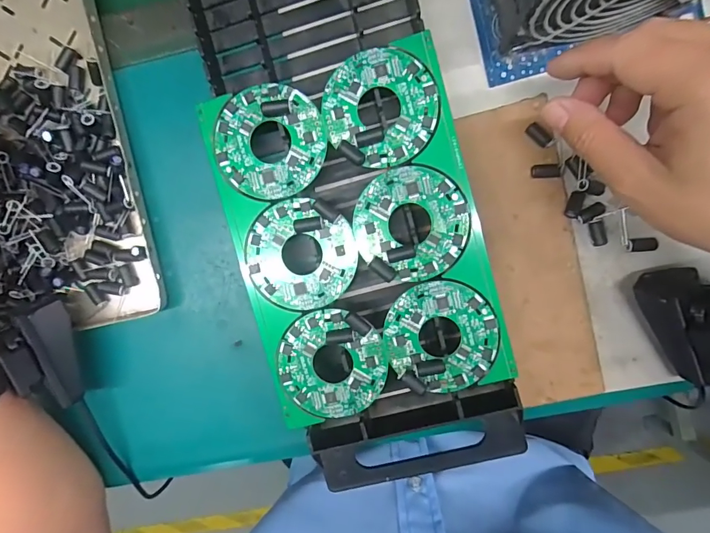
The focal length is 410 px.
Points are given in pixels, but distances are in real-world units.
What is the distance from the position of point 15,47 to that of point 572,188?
0.398 metres

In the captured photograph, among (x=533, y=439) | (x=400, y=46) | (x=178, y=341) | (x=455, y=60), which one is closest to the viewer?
(x=400, y=46)

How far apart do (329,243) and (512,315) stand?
0.137 meters

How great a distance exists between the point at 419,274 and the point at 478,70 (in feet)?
0.474

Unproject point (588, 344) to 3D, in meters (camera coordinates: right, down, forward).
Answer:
(0.159, 0.053, 0.281)

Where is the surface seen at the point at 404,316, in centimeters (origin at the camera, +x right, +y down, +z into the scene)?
(3.1, 3.1, 25.7)

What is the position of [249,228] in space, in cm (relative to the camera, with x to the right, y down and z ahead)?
(-6.6, -2.4, 25.9)

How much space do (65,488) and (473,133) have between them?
0.364 meters

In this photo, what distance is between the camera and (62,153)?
286mm

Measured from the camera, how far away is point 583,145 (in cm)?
21.5

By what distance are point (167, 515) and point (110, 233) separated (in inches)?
45.81

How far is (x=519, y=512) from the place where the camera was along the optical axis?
1.042 feet

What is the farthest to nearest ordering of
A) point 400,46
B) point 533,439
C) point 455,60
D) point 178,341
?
point 533,439 > point 178,341 > point 455,60 > point 400,46

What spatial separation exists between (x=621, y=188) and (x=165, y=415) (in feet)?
1.092

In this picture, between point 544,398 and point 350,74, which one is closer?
point 350,74

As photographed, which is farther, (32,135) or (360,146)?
(32,135)

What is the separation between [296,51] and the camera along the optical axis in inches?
11.09

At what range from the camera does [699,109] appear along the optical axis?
0.167 metres

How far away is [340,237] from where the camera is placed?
0.257 metres

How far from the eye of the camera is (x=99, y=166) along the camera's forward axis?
27.8cm

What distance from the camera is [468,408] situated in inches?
11.56

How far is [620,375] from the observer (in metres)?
0.282

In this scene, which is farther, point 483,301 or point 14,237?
point 14,237
